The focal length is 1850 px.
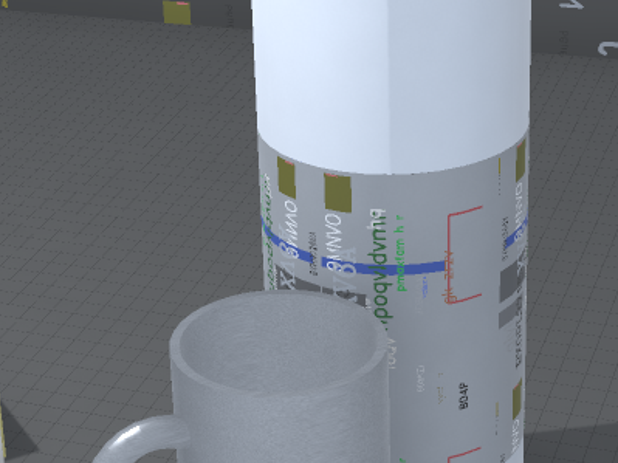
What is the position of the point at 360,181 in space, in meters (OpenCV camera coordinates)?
(0.016, -0.015, 0.568)

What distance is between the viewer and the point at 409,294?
583 mm

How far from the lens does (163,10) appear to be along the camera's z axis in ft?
3.790

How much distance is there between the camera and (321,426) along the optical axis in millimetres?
534

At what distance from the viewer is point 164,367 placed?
0.772 meters

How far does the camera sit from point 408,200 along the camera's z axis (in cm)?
56.9

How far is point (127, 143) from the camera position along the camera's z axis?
0.987 m

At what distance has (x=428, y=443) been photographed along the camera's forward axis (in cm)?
60.8

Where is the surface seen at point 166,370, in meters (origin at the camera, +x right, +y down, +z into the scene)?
(-0.059, 0.058, 0.770)

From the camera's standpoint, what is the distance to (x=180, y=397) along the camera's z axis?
1.798 feet

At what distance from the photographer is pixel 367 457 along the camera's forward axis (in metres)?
0.551
